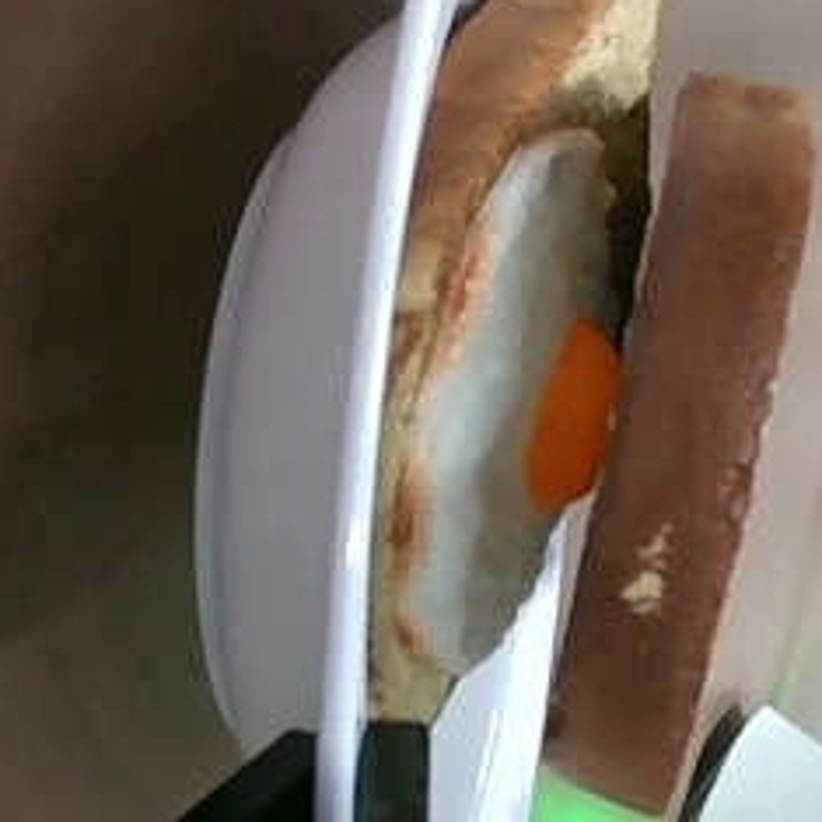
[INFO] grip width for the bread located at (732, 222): 0.6 inches
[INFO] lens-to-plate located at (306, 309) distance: 6.1 inches
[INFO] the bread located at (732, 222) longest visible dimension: 3.5 inches
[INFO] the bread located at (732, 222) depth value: 6.1 inches
